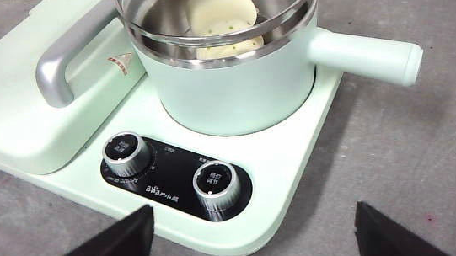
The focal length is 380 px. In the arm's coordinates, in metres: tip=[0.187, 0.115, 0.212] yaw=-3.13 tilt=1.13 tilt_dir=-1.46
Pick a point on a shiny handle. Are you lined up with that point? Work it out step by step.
Shiny handle: pixel (54, 88)
Going straight down, the gripper lands: below the picture
Gap right in the picture ≈ -0.179 m
Gap up in the picture ≈ 0.172 m
Picture right, in the arm's axes = (cos(yaw), sin(yaw)) = (cos(-3.13), sin(-3.13)) = (-1.000, -0.012)
Picture up, in the arm's axes = (-sin(yaw), cos(yaw)) = (0.012, -1.000)
Move = gap right × picture right + gap up × picture up = -0.179 × (-1.000, -0.012) + 0.172 × (0.012, -1.000) = (0.181, -0.170) m
Goal = tip + move = (0.187, 0.115) + (0.181, -0.170) = (0.368, -0.055) m
Length of the move = √(0.181² + (-0.170)²) = 0.248 m
Lined up (within 0.02 m)? 0.248 ≥ 0.02, so no
